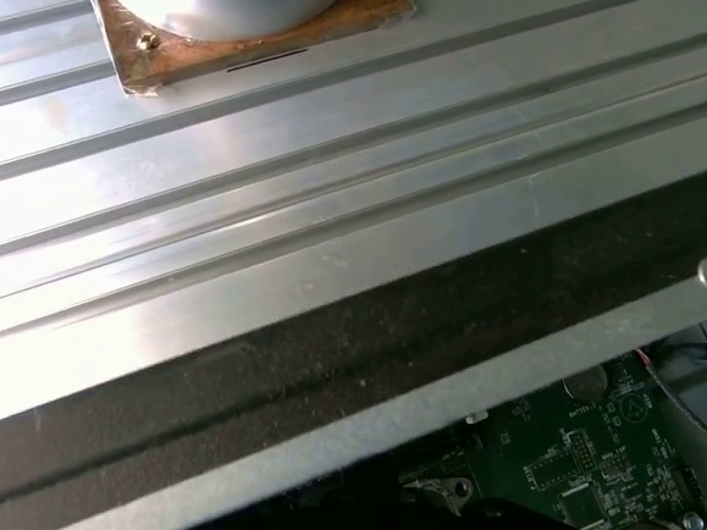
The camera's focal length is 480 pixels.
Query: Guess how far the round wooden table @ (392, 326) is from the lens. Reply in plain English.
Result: I'd need a view that shows the round wooden table, and this one doesn't.
